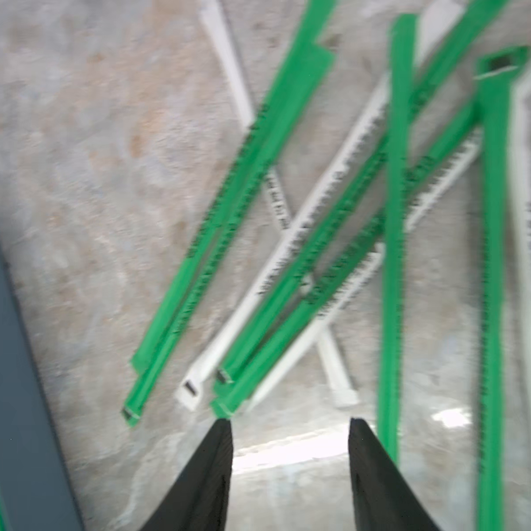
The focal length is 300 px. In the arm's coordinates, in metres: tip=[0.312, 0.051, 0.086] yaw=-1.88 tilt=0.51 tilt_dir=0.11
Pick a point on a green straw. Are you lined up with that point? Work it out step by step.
Green straw: pixel (404, 26)
Going straight down, the gripper lands at: (327, 365)
Error right in the picture ≈ 0.039 m
Error up in the picture ≈ 0.165 m
Picture right, in the arm's axes = (cos(yaw), sin(yaw)) = (cos(-1.88), sin(-1.88)) = (-0.304, -0.953)
Picture up, in the arm's axes = (-sin(yaw), cos(yaw)) = (0.953, -0.304)
Move = error right * picture right + error up * picture up = 0.039 * (-0.304, -0.953) + 0.165 * (0.953, -0.304) = (0.145, -0.087) m
Target = tip + move = (0.312, 0.051) + (0.145, -0.087) = (0.457, -0.036) m
Length of the move = sqrt(0.145^2 + (-0.087)^2) = 0.169 m
Lined up (within 0.02 m)? 0.169 >= 0.02, so no
